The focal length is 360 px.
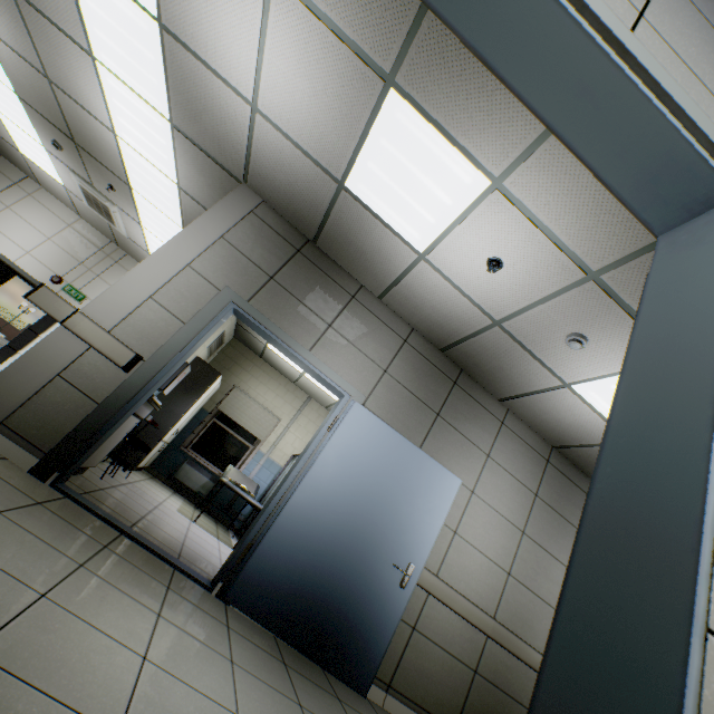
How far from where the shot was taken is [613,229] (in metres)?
2.35

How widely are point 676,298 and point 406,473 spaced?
3.06 metres

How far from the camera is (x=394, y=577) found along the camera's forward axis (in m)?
3.29

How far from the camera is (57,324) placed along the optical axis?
40.5 ft

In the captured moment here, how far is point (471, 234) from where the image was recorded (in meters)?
2.96

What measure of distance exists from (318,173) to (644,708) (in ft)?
12.1

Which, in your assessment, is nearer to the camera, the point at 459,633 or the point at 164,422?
the point at 459,633

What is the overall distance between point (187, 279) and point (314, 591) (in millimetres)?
3114

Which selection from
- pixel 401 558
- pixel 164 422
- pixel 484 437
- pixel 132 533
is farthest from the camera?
pixel 164 422

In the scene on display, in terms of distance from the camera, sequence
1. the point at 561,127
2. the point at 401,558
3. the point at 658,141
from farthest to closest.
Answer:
1. the point at 401,558
2. the point at 561,127
3. the point at 658,141

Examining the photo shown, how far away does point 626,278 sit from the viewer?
254 cm

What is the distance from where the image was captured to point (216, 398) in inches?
316

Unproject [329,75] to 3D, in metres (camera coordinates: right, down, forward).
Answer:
(-0.20, -2.05, 2.60)

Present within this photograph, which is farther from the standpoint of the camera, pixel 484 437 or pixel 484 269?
pixel 484 437

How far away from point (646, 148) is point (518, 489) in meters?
4.12

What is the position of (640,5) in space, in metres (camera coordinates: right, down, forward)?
(0.87, -1.08, 1.09)

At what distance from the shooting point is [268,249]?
396 cm

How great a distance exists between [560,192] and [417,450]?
260 centimetres

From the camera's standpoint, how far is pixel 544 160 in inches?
89.2

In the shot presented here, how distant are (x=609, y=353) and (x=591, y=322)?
369 mm

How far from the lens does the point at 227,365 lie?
8.31m

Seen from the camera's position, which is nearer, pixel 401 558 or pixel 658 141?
pixel 658 141

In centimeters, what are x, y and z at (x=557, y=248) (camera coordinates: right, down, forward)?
(149, -81, 265)
